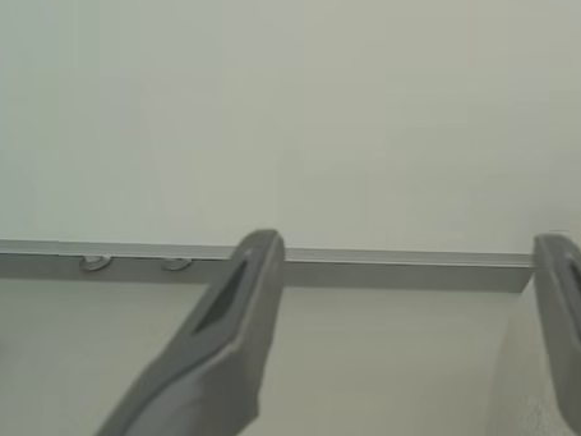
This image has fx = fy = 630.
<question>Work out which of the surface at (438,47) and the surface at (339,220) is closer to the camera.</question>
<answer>surface at (438,47)</answer>
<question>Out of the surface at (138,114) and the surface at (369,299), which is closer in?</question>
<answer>surface at (138,114)</answer>
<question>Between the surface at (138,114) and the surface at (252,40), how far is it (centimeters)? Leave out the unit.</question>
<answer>15</answer>
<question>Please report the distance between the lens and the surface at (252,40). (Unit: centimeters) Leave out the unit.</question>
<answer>59</answer>
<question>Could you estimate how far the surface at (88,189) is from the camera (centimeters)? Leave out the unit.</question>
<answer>73</answer>
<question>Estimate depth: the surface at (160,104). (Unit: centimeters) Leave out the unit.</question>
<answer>65</answer>
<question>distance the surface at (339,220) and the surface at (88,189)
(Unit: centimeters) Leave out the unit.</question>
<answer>28</answer>
